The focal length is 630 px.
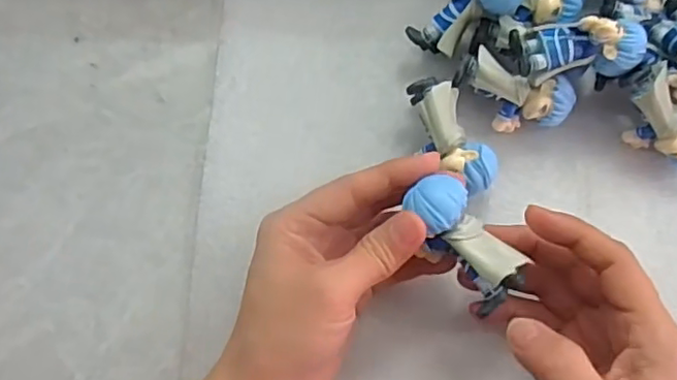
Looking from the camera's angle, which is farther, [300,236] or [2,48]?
[2,48]

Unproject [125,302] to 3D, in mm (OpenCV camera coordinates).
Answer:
(-110, 58, 325)

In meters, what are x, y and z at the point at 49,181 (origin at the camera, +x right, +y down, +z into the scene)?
(-0.158, -0.005, 0.343)

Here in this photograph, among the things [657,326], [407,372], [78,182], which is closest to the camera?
[657,326]

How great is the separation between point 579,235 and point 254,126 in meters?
0.174

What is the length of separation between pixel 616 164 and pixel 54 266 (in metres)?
0.303

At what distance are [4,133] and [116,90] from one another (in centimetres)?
6.5

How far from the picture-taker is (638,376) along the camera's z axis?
24.8cm

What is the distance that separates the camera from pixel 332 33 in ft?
1.182

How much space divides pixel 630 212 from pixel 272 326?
20.0 centimetres

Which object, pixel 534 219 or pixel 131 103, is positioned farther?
pixel 131 103

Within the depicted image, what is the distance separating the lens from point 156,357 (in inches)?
12.45

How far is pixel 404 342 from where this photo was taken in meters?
0.315

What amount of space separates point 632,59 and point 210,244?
0.226m

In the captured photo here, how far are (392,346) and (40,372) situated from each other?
17.6cm

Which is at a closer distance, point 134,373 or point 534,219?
point 534,219

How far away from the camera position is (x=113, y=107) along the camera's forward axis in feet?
1.166

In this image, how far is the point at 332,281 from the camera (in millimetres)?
251

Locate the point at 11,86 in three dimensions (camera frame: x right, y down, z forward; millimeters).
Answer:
(-186, -59, 359)

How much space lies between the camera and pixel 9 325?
32.1 cm

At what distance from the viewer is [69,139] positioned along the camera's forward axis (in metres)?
0.350

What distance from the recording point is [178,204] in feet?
1.105

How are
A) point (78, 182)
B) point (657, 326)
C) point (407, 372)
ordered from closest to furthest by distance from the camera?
point (657, 326)
point (407, 372)
point (78, 182)
